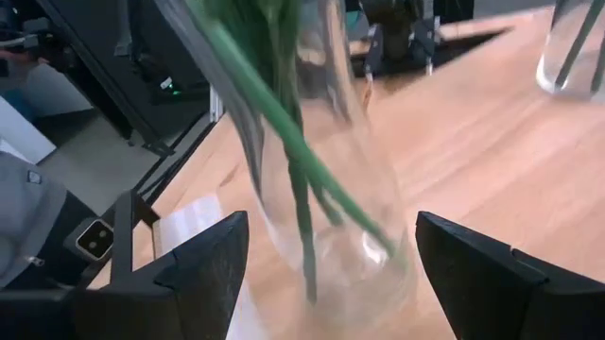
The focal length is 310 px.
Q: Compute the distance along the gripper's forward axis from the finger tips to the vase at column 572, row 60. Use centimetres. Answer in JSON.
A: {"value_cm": 9.5}
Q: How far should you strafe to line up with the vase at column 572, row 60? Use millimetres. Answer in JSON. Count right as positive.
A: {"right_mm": 146}
